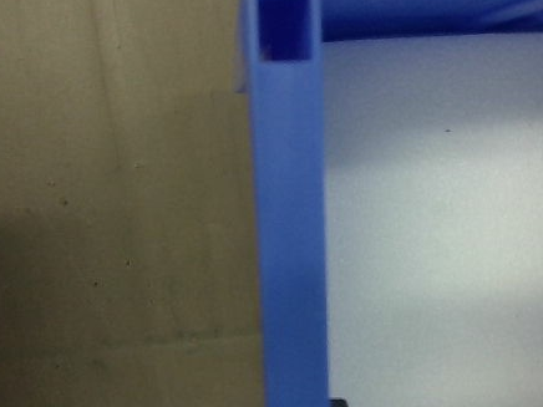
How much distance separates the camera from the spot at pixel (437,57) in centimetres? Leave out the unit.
20.1

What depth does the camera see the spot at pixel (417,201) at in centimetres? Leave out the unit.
20.9

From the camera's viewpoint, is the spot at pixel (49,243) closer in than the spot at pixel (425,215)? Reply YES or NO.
NO

